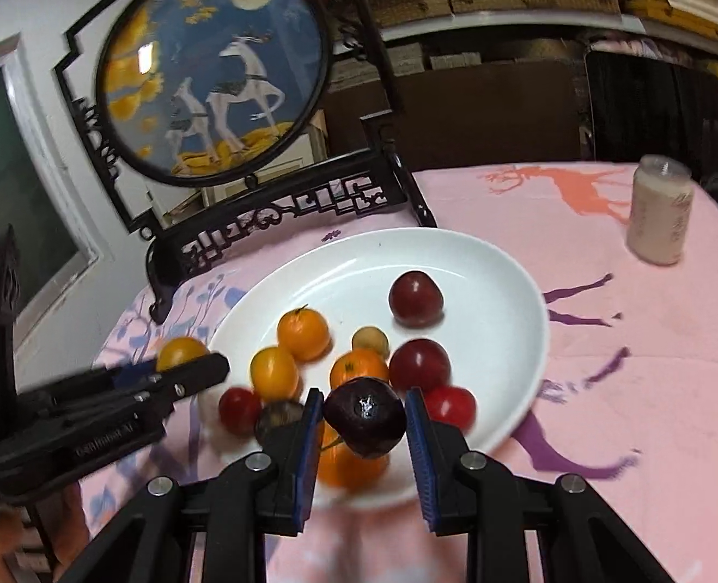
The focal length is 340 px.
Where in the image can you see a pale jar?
(659,209)

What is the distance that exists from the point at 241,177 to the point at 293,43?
0.177m

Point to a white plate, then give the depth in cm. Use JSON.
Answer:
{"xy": [481, 263], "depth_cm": 25.8}

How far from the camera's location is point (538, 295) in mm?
197

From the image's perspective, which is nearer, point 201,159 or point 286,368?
point 286,368

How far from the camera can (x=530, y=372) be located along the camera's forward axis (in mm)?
161

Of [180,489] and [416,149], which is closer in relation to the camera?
[180,489]

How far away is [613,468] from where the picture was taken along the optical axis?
12.4 centimetres

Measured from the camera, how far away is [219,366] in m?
0.170

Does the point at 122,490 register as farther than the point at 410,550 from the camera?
Yes

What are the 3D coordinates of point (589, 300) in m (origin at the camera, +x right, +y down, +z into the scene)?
(0.181, 0.004, 0.219)

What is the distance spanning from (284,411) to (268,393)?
0.072 ft

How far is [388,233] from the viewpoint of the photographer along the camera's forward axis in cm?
32.3

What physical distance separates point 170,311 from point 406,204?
0.356 m

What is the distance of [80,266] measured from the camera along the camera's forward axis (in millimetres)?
990

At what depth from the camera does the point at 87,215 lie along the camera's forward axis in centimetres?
94.1

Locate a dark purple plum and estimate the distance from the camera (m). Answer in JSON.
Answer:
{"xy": [366, 417], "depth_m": 0.111}

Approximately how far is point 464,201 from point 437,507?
1.282 feet

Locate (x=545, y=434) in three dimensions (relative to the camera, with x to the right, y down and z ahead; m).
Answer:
(0.108, 0.081, 0.159)

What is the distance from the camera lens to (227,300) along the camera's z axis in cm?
36.9

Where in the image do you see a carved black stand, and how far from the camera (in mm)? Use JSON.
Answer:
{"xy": [285, 209], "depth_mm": 418}
